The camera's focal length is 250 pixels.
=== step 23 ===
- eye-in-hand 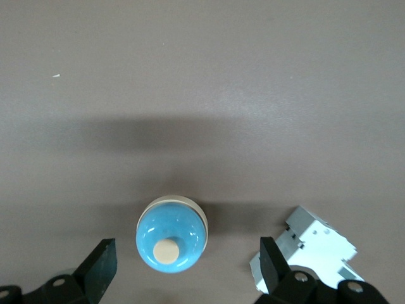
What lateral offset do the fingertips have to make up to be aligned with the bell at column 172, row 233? left by 0.5 inches
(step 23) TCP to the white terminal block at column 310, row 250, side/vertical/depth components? right by 3.7 inches, down by 0.8 inches, forward by 0.9 inches
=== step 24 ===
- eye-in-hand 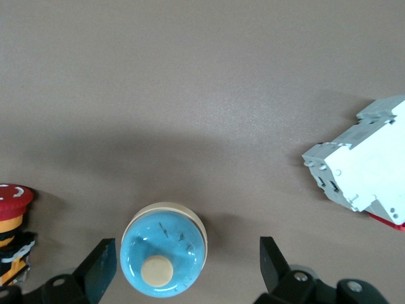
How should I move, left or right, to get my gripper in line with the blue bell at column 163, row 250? left
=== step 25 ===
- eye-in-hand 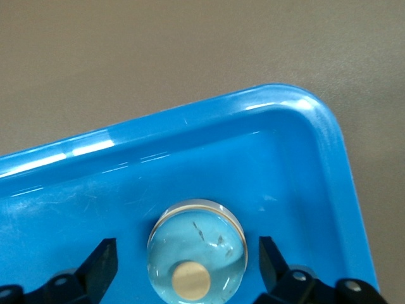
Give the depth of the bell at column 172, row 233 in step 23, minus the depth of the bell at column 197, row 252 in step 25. 2.4 inches
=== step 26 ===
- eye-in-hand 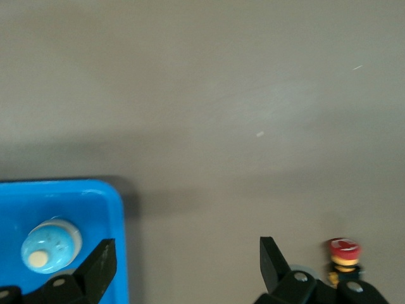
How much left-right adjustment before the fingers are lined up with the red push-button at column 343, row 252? right by 8.2 inches
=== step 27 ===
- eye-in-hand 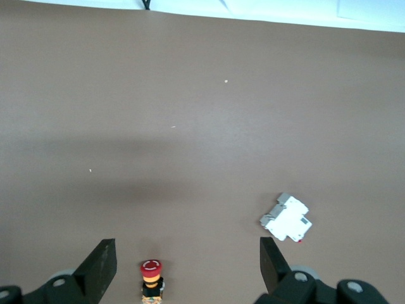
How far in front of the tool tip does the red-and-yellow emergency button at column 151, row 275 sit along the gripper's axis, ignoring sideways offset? approximately 9.5 inches
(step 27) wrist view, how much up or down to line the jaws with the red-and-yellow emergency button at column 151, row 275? down by 7.2 inches
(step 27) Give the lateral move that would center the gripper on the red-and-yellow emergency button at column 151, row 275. left by 3.1 inches
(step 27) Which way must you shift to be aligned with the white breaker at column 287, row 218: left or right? right
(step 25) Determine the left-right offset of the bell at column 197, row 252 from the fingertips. right by 0.3 inches
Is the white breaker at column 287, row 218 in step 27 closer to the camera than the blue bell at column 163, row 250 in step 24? no
